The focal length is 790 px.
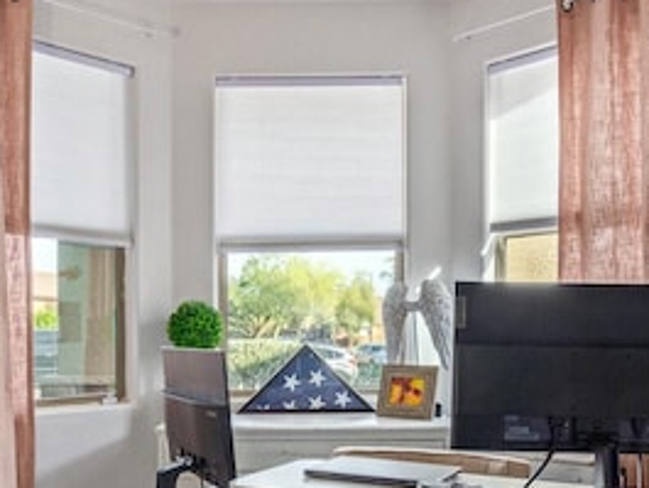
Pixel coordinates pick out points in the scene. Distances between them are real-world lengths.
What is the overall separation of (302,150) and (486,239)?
36.1 inches

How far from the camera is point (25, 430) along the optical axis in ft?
9.48

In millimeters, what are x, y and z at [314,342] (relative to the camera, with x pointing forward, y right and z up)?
(3603, -47, -455)

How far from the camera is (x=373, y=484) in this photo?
176cm

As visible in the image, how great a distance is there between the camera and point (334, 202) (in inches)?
143

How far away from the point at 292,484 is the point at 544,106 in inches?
85.3

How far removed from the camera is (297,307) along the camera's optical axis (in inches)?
143

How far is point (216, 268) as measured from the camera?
3.59 meters

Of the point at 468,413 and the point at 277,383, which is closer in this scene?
the point at 468,413

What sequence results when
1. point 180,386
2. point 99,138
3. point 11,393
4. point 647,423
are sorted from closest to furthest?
point 647,423
point 180,386
point 11,393
point 99,138

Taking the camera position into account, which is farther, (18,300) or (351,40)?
(351,40)

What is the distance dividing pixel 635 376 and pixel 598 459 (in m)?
0.18

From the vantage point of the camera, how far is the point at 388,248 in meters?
3.62

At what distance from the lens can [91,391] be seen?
130 inches

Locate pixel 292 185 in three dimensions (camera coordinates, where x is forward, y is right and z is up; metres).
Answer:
(3.64, -0.15, 0.26)

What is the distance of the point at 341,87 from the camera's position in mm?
3659

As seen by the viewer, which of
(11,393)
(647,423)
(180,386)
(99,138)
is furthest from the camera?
(99,138)

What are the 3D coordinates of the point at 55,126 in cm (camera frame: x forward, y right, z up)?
(326, -110, 47)

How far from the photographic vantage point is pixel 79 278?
330 centimetres

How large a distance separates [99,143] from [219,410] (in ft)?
6.45

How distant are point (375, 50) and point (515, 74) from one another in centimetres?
64

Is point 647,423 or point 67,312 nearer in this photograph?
point 647,423

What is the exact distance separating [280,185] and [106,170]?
0.77 metres
